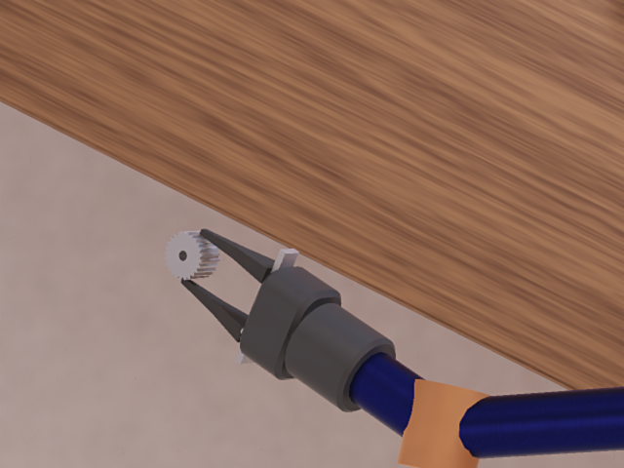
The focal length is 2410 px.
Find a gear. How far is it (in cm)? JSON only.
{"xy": [191, 255], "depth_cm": 172.8}
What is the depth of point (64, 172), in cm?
263.1
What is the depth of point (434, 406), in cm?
159.1
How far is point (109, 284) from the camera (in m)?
2.618
